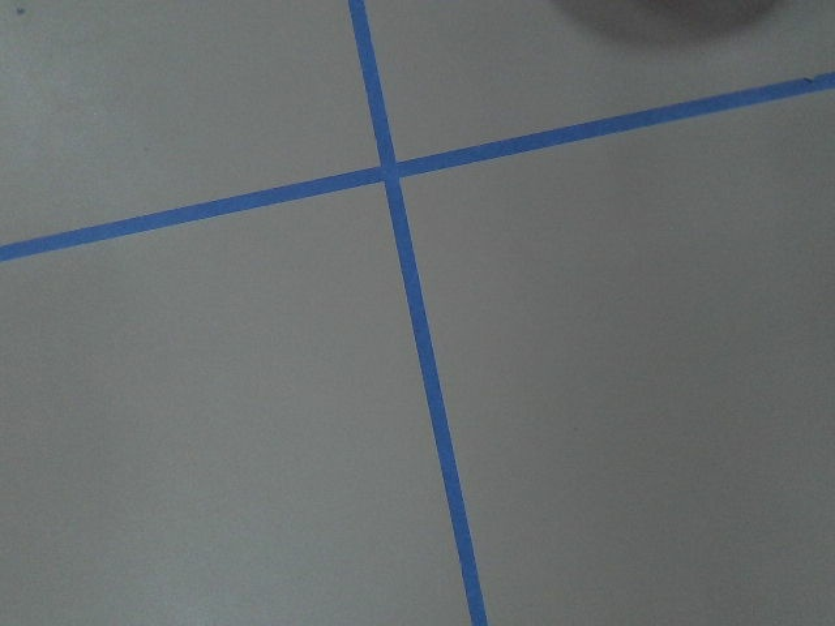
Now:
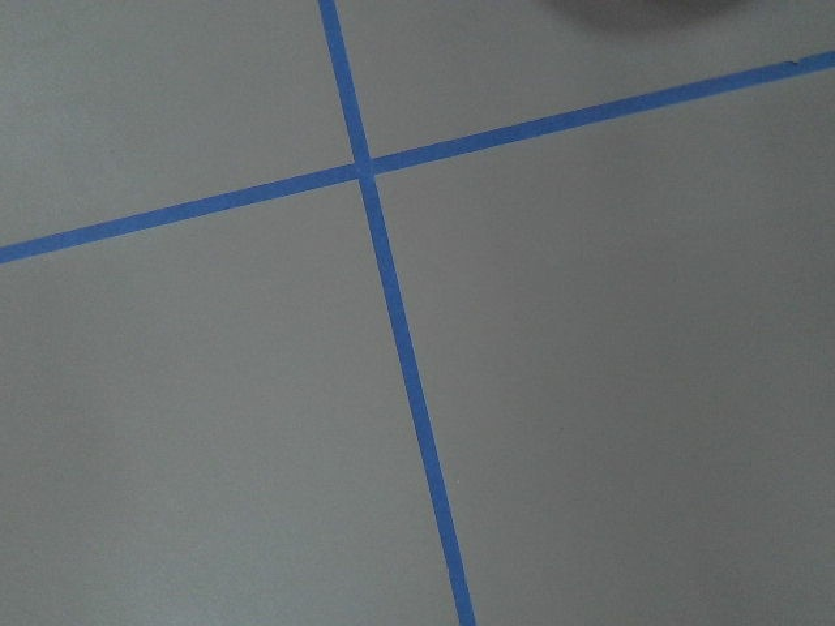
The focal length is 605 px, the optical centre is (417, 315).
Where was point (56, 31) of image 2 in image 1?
[97, 33]
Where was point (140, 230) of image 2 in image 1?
[170, 225]
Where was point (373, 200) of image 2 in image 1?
[398, 202]
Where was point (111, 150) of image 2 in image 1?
[145, 148]
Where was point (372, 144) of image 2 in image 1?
[398, 148]
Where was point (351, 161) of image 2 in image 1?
[377, 163]
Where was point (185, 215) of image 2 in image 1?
[215, 213]
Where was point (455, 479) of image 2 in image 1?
[471, 477]
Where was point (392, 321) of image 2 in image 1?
[412, 320]
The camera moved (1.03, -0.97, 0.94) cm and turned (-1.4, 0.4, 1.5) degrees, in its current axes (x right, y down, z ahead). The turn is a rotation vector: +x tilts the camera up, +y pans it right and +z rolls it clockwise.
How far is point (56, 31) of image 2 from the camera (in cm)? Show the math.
Match in image 1: (97, 33)
Lens distortion: small
Without the rotation = (97, 33) rotated by (1.4, -0.4, -1.5) degrees = (80, 22)
Disparity in x = 80 − 56 = 24 px
Pixels from centre = 80 − 417 = -337 px
Depth = (focal length × move right − pixels from centre × move ahead) / disparity = (605 × 1.03 − (-337) × 0.94) / 24 = (623.15 − (-316.78)) / 24 = 939.93 / 24 = 39.2 cm
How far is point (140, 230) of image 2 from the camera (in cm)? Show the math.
Match in image 1: (170, 225)
Lens distortion: small
Without the rotation = (170, 225) rotated by (1.4, -0.4, -1.5) degrees = (162, 216)
Disparity in x = 162 − 140 = 22 px
Pixels from centre = 162 − 417 = -255 px
Depth = (focal length × move right − pixels from centre × move ahead) / disparity = (605 × 1.03 − (-255) × 0.94) / 22 = (623.15 − (-239.7)) / 22 = 862.85 / 22 = 39.2 cm
